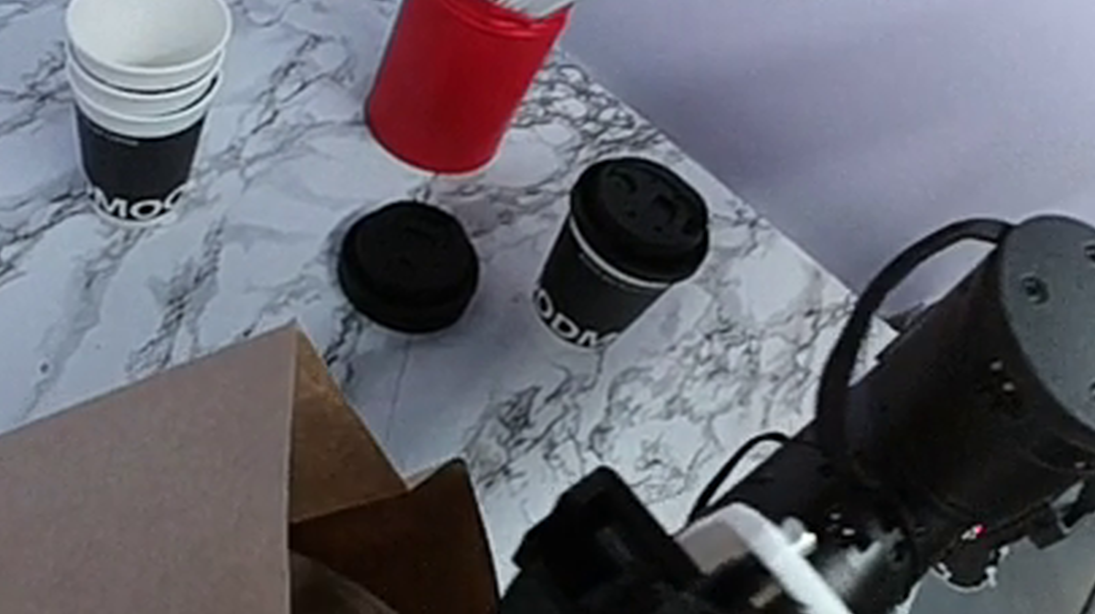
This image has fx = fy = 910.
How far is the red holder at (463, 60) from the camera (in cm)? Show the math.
Real size: about 9.8 cm
Opposite edges: (396, 22), (523, 93)
Apparent size = sqrt((523 - 396)^2 + (93 - 22)^2) = 145 px
Distance = focal length * real size / apparent size = 910 * 9.8 / 145 = 61.5 cm
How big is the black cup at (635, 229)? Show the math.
Real size: about 12.5 cm
Opposite edges: (593, 345), (659, 165)
Apparent size = sqrt((659 - 593)^2 + (345 - 165)^2) = 192 px
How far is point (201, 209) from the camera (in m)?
0.547
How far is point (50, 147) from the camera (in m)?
0.523
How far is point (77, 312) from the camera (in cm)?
47.3
